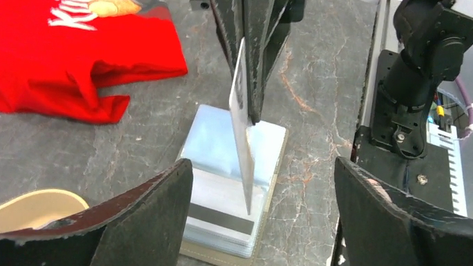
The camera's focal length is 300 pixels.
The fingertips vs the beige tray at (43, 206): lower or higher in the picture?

Higher

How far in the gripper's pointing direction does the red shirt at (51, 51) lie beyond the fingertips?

About 22.6 cm

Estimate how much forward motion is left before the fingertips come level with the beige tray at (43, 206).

About 2.2 cm

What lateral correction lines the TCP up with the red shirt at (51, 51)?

26.1 cm left

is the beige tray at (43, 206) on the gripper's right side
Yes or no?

No

